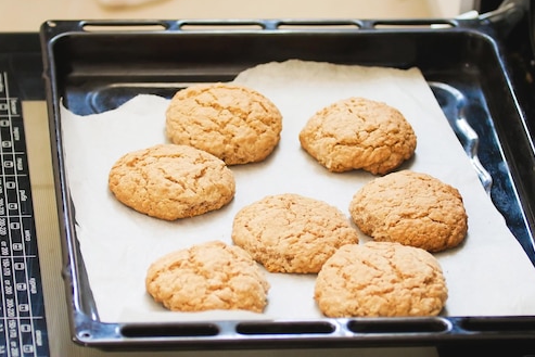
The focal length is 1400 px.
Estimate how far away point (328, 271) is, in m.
1.038
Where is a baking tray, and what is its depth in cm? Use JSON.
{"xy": [244, 46], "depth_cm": 124.7}
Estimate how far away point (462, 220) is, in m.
1.094
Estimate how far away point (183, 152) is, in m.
1.140
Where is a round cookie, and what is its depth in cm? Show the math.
Location: (380, 282)
Edge pixels: (316, 282), (445, 281)
Size in pixels = √((445 − 316)² + (282 − 281)²) = 129 px
Real size ≈ 9.4 cm
Distance from the camera = focal length × real size ÷ size in pixels = 1400 × 9.4 ÷ 129 = 102.0 cm
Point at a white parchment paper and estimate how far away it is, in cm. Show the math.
Location: (282, 173)
Edge pixels: (69, 186), (504, 220)
Size in pixels = √((504 − 69)² + (220 − 186)²) = 436 px
Real size ≈ 35.2 cm
Distance from the camera = focal length × real size ÷ size in pixels = 1400 × 35.2 ÷ 436 = 113.0 cm
